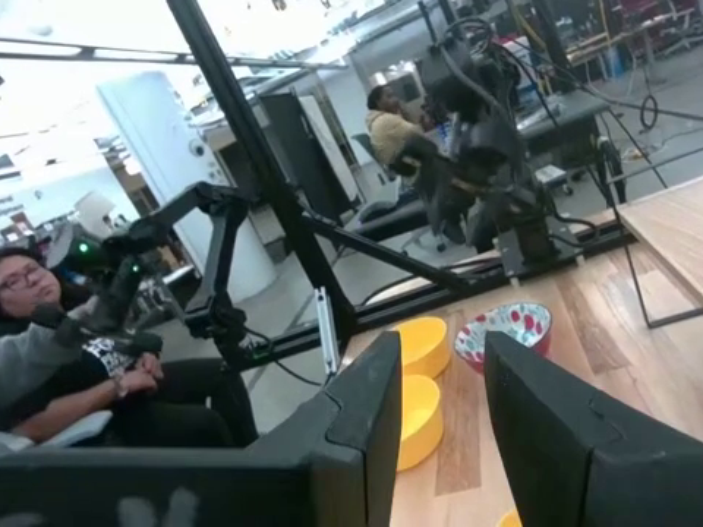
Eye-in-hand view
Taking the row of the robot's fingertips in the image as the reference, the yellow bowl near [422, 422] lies below it.
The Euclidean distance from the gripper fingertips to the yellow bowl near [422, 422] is 403mm.
